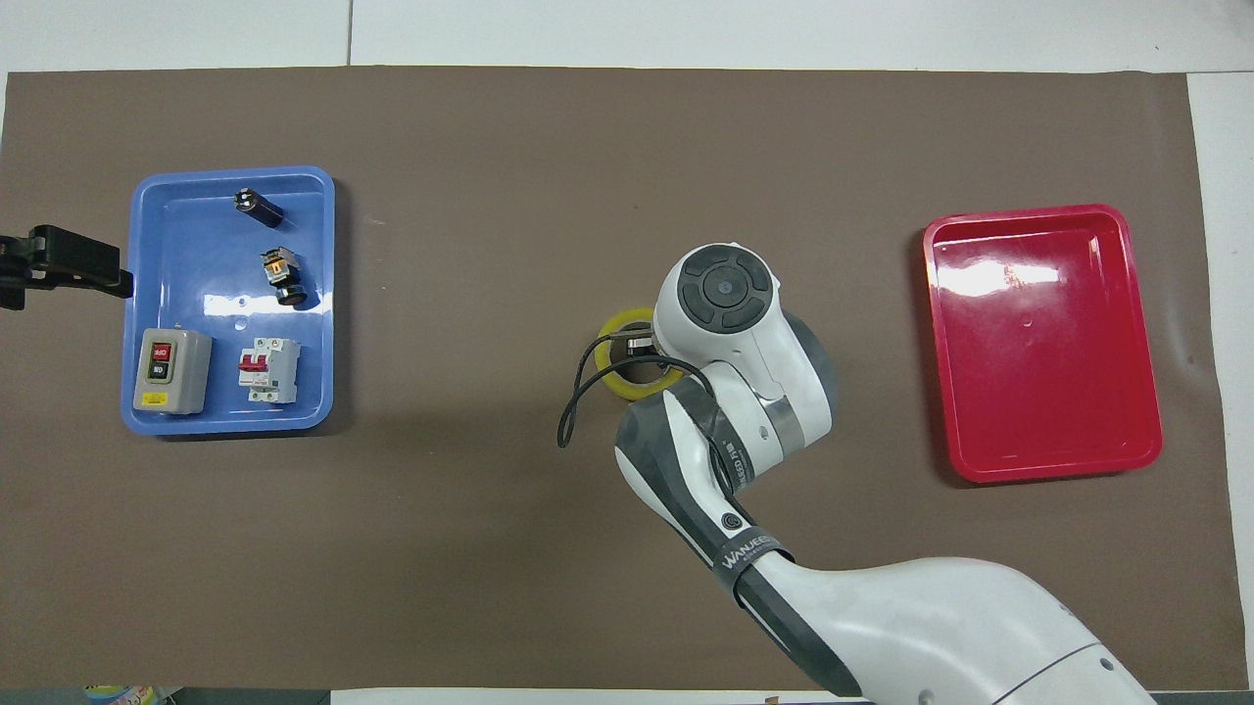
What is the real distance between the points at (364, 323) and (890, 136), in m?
0.726
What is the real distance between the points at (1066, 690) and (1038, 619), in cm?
3.6
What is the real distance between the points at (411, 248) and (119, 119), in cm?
43.6
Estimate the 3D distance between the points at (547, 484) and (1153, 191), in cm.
87.6
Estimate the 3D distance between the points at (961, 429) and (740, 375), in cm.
46.4
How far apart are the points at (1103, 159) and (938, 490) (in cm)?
49.1
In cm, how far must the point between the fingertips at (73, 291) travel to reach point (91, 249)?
9.9
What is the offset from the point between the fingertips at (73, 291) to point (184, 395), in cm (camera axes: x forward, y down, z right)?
25.9, 10.1, -8.1
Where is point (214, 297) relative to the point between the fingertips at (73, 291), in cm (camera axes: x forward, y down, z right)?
31.7, -2.1, -8.1
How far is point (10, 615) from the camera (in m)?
0.811
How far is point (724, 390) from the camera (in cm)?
50.4
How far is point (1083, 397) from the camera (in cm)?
84.5
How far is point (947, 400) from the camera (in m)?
0.823
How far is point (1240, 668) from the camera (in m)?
0.810
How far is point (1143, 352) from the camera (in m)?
0.827
